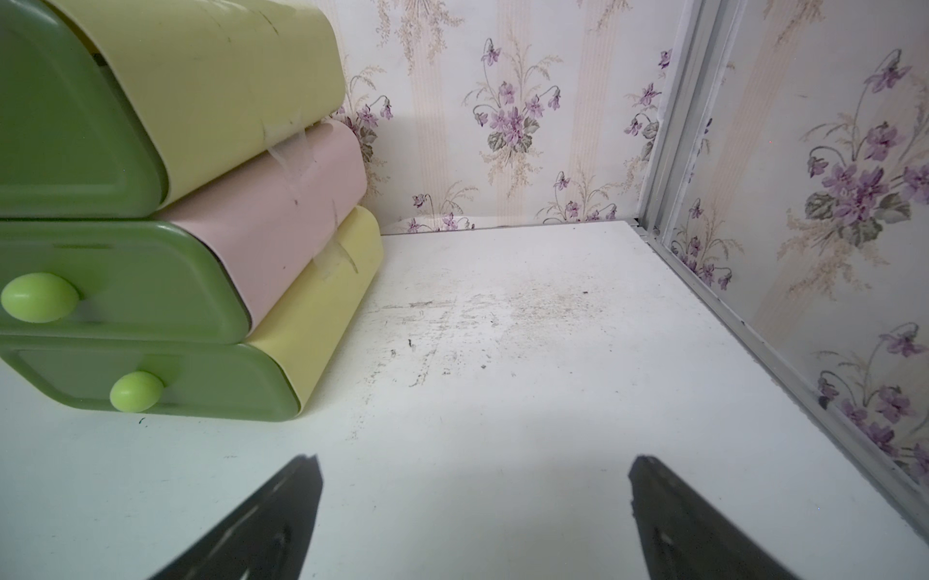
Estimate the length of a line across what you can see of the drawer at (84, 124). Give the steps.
True size ≈ 7.5 cm
Opposite edges: (84, 35), (84, 218)
Size in pixels = 218 - 35 = 183 px
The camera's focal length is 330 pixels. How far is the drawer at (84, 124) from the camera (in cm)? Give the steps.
Distance from the camera = focal length * true size / size in pixels = 330 * 7.5 / 183 = 13.5 cm
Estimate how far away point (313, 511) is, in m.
0.10
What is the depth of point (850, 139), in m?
0.27
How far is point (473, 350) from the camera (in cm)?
28.4
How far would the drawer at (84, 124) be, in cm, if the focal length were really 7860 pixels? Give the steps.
Distance from the camera = focal length * true size / size in pixels = 7860 * 7.5 / 183 = 322.1 cm
